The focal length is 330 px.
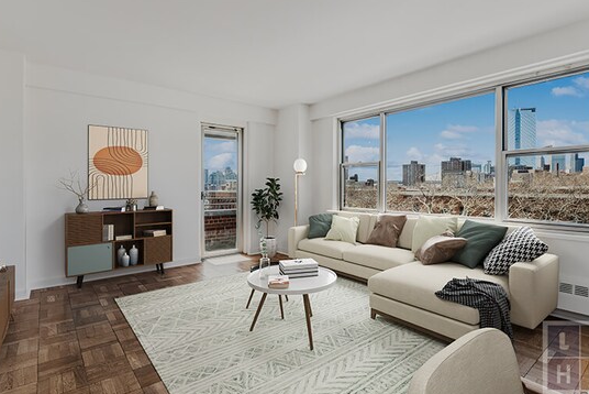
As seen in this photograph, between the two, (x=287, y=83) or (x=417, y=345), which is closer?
(x=417, y=345)

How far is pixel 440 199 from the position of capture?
4.25 m

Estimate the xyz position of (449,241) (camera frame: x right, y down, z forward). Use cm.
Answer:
(157, 45, 325)

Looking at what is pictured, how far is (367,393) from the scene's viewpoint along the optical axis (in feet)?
6.50

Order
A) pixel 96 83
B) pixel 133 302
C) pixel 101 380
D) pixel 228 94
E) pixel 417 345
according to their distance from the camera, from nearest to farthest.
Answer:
pixel 101 380 < pixel 417 345 < pixel 133 302 < pixel 96 83 < pixel 228 94

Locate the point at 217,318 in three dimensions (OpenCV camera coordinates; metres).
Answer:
(-0.72, 1.13, 3.07)

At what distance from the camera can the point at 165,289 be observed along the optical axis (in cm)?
392

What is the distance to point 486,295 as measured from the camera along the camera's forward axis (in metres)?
2.38

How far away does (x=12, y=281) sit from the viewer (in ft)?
9.84

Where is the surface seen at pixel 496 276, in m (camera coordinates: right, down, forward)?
(1.78, 0.70, 2.84)

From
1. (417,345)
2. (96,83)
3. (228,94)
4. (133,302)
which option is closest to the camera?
(417,345)

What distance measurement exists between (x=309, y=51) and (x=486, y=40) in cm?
178

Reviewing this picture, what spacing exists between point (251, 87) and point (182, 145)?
1.40 metres

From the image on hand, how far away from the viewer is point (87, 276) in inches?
170

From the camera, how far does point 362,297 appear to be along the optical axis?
3.58 m

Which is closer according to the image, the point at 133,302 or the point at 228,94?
the point at 133,302

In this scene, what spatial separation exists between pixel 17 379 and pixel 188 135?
366 cm

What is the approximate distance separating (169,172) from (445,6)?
161 inches

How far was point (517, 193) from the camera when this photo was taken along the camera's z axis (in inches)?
138

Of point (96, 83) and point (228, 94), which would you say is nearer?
point (96, 83)

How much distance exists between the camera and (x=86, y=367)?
2314 mm

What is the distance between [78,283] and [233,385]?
3025mm

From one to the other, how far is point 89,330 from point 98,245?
150 centimetres
